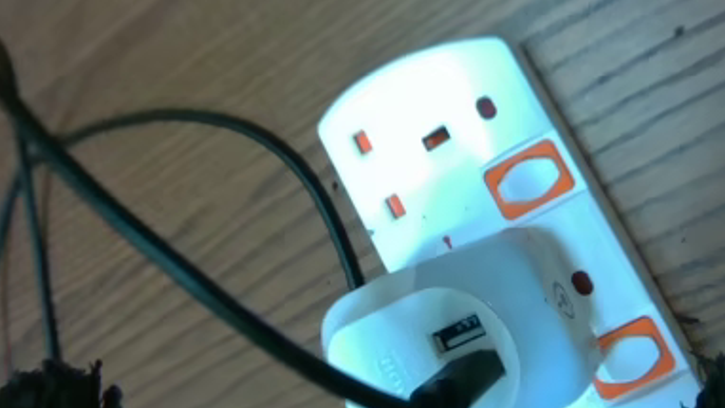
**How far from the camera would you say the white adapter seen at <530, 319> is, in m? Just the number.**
0.139

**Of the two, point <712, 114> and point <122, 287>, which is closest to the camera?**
point <712, 114>

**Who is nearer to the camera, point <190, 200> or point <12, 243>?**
point <190, 200>

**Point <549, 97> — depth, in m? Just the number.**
0.184

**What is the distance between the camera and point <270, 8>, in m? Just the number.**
0.233

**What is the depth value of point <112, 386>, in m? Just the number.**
0.302

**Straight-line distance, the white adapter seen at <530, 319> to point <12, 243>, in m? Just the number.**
0.289

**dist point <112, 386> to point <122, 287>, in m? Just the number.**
0.049

